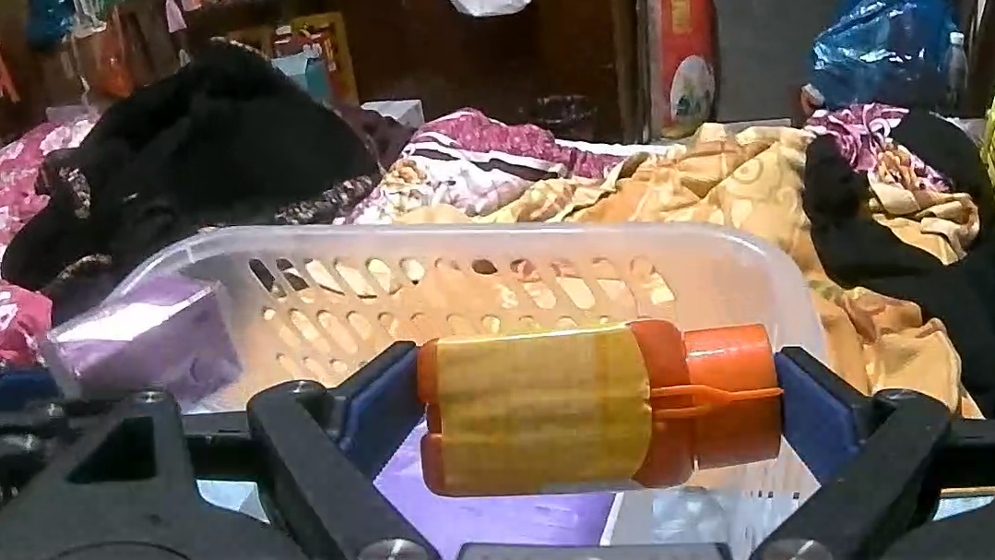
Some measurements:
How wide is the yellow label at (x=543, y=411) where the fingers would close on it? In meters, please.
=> approx. 0.038 meters
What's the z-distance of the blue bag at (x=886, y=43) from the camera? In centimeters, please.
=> approx. 134.4 centimeters
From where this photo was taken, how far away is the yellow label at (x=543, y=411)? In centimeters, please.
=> approx. 11.9 centimeters
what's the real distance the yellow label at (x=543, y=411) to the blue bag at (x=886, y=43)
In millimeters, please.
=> approx. 1414 millimeters
